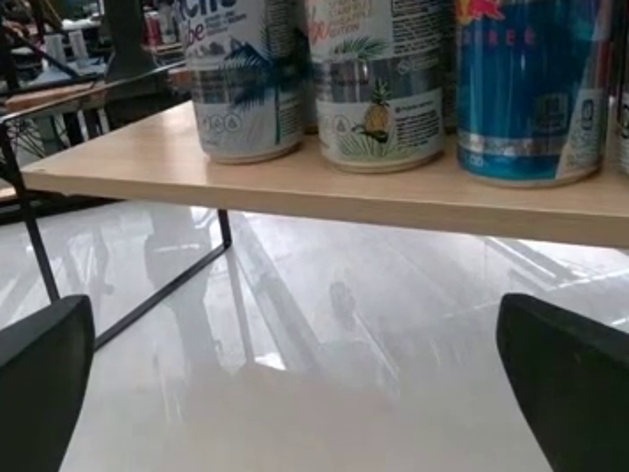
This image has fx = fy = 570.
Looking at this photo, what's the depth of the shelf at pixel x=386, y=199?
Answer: About 23.0 centimeters.
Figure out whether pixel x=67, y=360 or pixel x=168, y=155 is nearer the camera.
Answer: Pixel x=67, y=360.
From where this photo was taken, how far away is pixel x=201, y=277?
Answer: About 50.9 centimeters.
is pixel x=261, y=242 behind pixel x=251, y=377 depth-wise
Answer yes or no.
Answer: Yes.
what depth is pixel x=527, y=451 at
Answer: About 30.8 centimeters.
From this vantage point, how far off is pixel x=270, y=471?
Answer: About 30.5 centimeters.
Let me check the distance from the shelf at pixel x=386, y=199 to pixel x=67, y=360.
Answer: About 16.0 centimeters.
